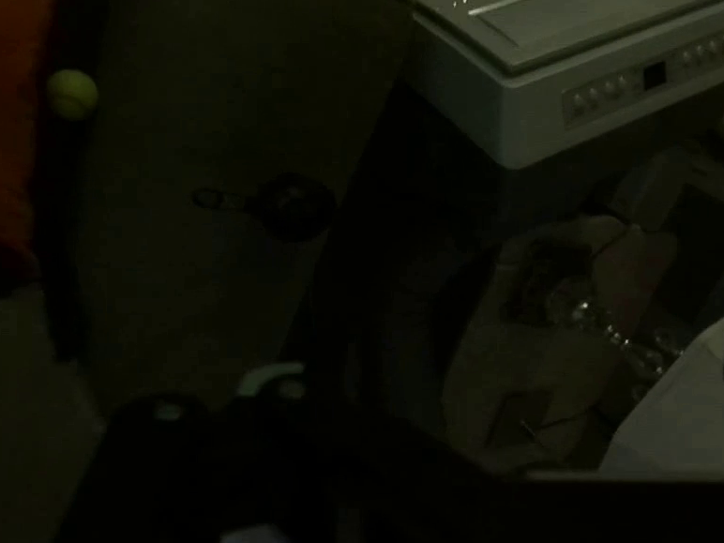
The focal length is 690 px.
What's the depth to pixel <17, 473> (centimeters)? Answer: 76.5 cm or so.
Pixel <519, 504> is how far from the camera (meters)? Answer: Maybe 0.082 m.
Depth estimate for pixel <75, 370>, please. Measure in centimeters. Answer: About 88.8 cm.
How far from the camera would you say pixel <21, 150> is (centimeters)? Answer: Approximately 82.3 cm.
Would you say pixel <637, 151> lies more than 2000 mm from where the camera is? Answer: no
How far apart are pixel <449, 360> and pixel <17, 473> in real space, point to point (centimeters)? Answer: They're about 80.3 cm apart.
